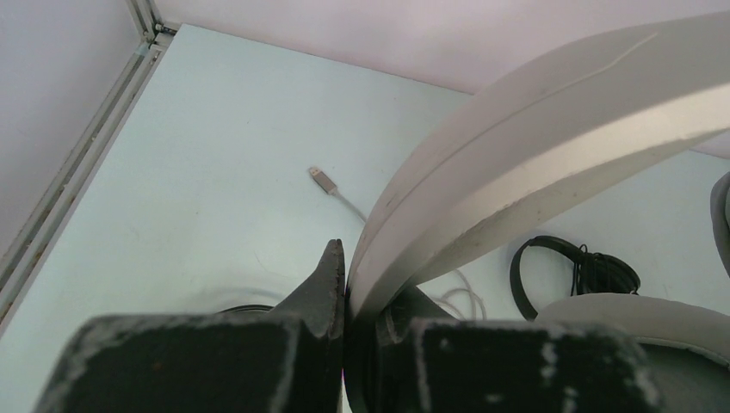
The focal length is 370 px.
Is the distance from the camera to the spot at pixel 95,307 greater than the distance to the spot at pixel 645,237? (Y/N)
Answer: N
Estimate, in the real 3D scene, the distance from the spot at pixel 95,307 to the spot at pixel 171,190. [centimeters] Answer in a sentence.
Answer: The distance separating the spot at pixel 95,307 and the spot at pixel 171,190 is roughly 16.5 centimetres.
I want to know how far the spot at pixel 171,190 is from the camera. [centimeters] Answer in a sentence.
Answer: In camera coordinates, the spot at pixel 171,190 has a depth of 49.8 centimetres.
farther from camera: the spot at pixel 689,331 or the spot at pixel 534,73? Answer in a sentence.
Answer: Of the pair the spot at pixel 689,331 and the spot at pixel 534,73, the one farther out is the spot at pixel 689,331.
